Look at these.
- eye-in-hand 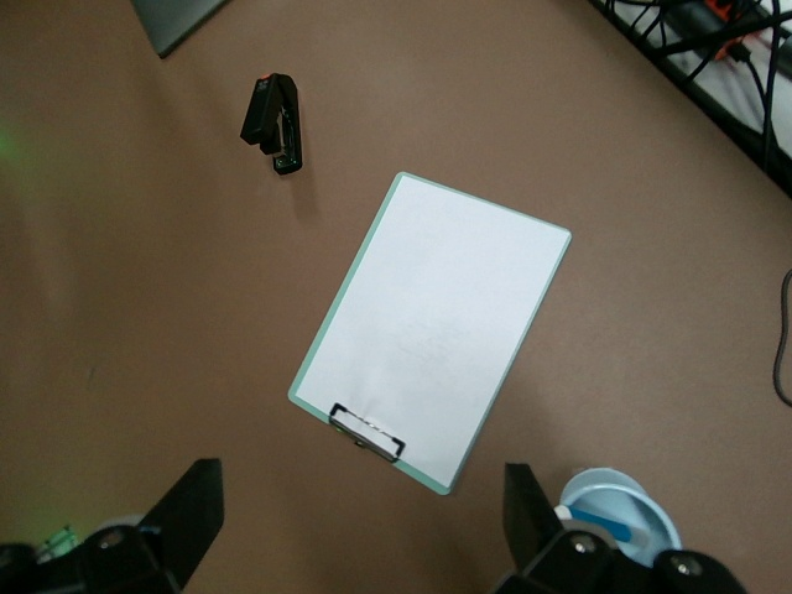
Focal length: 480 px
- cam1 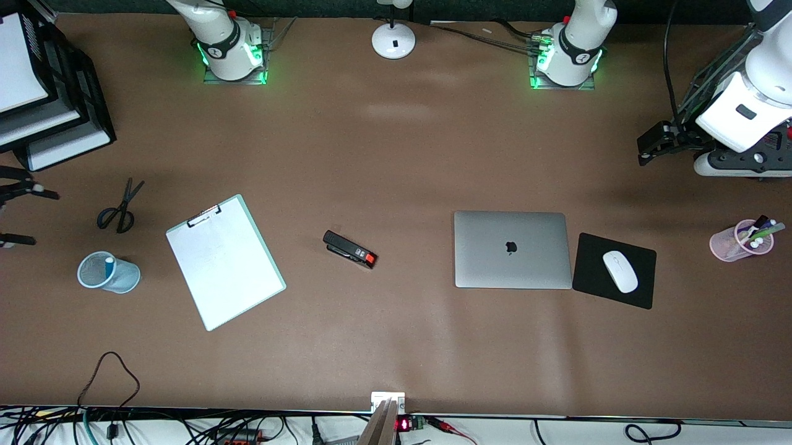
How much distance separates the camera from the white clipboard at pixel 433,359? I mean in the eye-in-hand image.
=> I'd say 527 millimeters.
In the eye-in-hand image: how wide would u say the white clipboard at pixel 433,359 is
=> That'd be about 221 millimeters.
